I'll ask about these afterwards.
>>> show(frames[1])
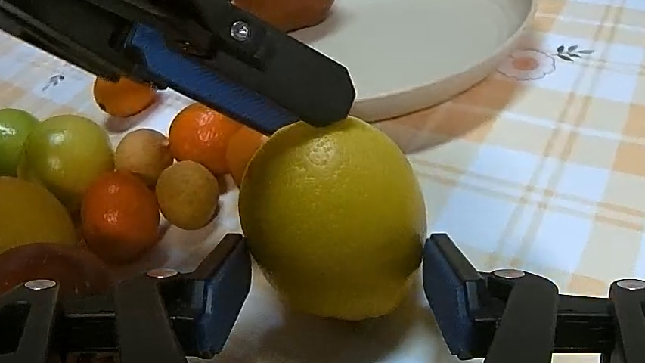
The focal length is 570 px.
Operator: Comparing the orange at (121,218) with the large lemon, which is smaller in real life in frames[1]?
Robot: orange
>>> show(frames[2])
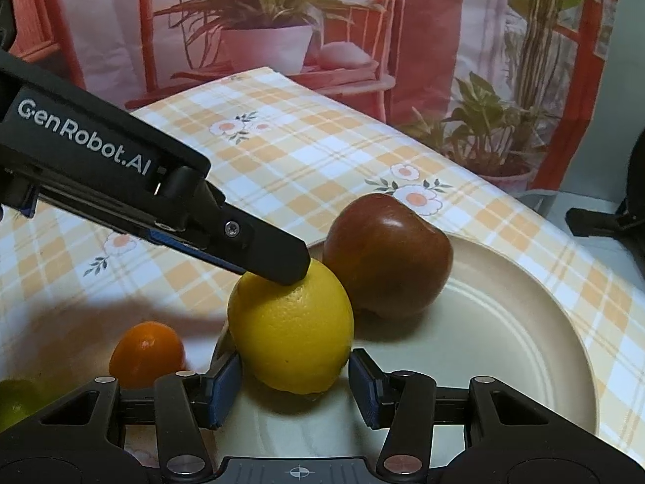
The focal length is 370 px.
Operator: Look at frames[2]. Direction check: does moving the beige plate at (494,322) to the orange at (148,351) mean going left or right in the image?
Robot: left
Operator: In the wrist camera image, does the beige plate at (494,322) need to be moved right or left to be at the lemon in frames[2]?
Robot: left
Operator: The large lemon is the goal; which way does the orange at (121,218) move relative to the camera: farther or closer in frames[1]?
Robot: closer
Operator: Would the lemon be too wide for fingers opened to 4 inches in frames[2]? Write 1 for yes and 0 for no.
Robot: 0
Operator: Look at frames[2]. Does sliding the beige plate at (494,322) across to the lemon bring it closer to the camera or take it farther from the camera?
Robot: closer
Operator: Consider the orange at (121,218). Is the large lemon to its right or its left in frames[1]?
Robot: right
